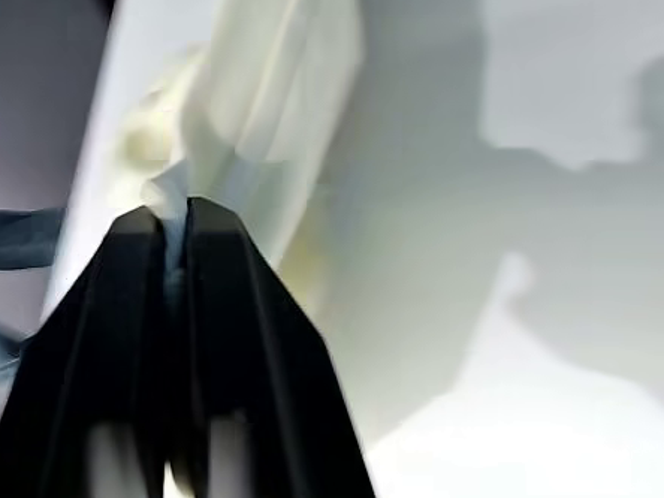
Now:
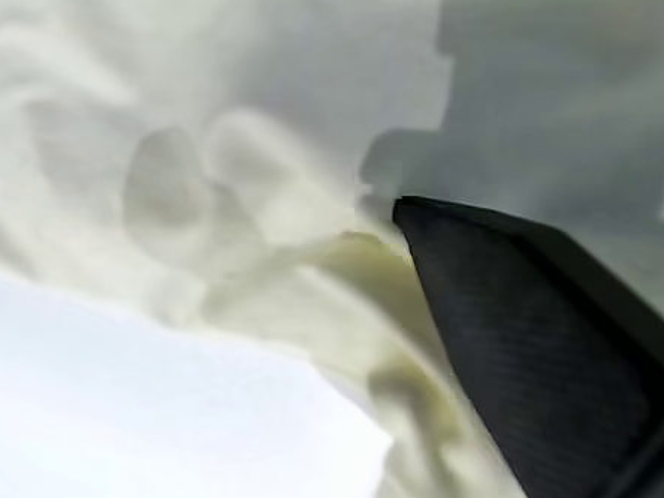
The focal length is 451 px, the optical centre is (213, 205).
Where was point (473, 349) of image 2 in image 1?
on the gripper
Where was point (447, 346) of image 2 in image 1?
on the gripper
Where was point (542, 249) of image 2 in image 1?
on the gripper
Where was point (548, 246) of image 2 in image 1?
on the gripper
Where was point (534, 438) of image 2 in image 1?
on the gripper
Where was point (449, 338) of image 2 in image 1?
on the gripper
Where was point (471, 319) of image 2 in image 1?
on the gripper
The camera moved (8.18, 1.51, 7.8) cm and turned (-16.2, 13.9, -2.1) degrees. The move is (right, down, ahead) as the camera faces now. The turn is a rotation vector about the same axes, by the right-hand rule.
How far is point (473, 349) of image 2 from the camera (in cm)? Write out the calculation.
Same point in image 1: it moves with the camera, so can't triangulate
Estimated depth ≈ 7.5 cm
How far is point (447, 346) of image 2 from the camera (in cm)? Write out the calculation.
Same point in image 1: it moves with the camera, so can't triangulate
Estimated depth ≈ 8.3 cm
